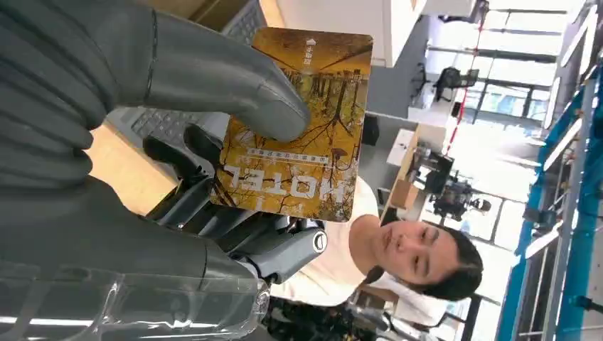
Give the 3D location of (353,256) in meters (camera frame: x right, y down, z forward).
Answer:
(0.138, 0.226, 0.825)

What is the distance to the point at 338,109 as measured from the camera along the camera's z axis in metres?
0.119

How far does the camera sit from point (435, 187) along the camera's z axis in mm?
2900

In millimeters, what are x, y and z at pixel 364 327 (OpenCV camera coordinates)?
(396, 988, 1946)

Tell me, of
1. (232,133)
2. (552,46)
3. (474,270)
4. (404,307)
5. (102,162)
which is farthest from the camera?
(552,46)

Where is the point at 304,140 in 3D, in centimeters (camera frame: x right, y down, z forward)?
(0.1, -1.2, 11.8)

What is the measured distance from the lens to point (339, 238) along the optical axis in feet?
2.738

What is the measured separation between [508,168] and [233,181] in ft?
18.940

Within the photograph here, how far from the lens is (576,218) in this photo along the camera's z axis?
3.606 meters

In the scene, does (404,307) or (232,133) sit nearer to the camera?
(232,133)

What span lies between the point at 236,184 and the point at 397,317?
2244mm

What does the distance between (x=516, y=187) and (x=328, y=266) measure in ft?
17.016

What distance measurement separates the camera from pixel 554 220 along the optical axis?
151.11 inches

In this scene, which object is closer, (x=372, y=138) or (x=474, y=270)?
(x=474, y=270)

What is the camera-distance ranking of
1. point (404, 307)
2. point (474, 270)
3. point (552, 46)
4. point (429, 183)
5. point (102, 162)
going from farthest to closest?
point (552, 46) > point (429, 183) > point (404, 307) > point (474, 270) > point (102, 162)

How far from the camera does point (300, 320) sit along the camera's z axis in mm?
2008

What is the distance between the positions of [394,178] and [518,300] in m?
3.767

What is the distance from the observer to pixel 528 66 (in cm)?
510.8

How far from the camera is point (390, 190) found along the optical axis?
279.0 cm

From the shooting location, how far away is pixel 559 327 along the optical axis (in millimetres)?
3498

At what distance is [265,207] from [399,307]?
2241 mm

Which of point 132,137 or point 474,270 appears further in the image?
point 474,270

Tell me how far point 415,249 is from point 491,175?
200.46 inches
